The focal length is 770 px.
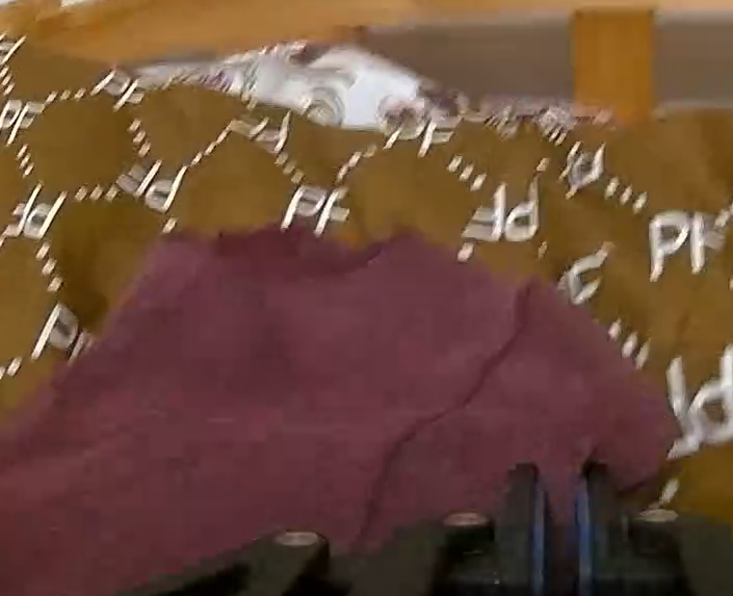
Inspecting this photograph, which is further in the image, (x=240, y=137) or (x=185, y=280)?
(x=240, y=137)

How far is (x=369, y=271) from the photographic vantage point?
0.306 meters

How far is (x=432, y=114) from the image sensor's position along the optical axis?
1.401ft

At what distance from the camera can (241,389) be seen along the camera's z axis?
0.268 metres

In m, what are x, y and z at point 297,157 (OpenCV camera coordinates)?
(-0.037, -0.071, 0.393)

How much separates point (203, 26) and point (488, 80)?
215 millimetres

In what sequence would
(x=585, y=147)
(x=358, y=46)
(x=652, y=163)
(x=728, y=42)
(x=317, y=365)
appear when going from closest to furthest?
(x=317, y=365)
(x=652, y=163)
(x=585, y=147)
(x=728, y=42)
(x=358, y=46)

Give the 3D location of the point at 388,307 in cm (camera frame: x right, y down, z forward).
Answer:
(0.8, 0.3, 28.6)

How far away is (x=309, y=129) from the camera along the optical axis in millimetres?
406

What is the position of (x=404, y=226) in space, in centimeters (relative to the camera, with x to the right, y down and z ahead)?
(1.7, -3.1, 33.8)

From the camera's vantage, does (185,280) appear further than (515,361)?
Yes

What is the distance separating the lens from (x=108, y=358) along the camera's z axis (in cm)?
28.6

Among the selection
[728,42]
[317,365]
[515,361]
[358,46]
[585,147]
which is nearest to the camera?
[515,361]

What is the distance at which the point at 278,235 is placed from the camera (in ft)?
1.129

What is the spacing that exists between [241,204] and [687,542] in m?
0.322

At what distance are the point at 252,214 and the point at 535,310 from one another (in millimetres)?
166

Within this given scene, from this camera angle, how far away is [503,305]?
271 mm

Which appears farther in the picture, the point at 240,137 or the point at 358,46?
the point at 358,46

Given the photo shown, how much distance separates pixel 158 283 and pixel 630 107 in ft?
0.909

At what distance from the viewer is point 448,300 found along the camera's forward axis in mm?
282

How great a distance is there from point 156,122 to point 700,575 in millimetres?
406

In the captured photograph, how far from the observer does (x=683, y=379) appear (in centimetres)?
21.9
